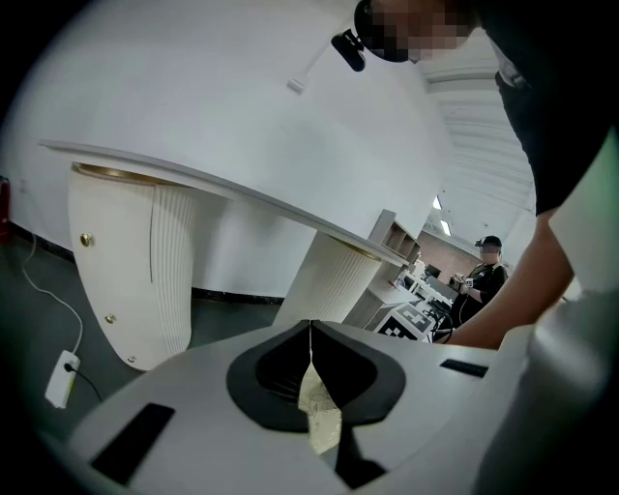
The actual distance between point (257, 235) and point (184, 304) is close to 49.4 centimeters.
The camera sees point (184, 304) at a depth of 38.6 centimeters.
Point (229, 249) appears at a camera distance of 73.8 centimeters.
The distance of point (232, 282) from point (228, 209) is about 44.9 centimeters.
